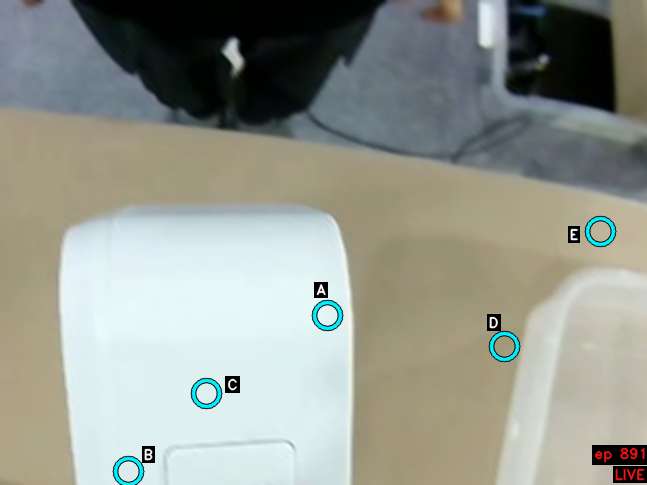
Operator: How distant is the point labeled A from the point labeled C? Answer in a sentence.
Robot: The point labeled A lies at a distance from the point labeled C of about 2.1 cm.
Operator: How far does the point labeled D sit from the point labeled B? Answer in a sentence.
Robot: distance from the point labeled B to the point labeled D is roughly 48.8 cm
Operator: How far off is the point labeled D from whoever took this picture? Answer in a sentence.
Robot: In camera coordinates, the point labeled D has a depth of 56.0 cm.
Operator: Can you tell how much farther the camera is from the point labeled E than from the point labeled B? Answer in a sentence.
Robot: The difference in camera distance, the point labeled E minus the point labeled B, is 47.7 cm.
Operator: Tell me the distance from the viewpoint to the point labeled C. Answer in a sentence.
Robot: The z-distance from the camera to the point labeled C is 10.5 cm.
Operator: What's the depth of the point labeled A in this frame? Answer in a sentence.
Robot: Seen from the camera, the point labeled A lies at a depth of 10.9 cm.
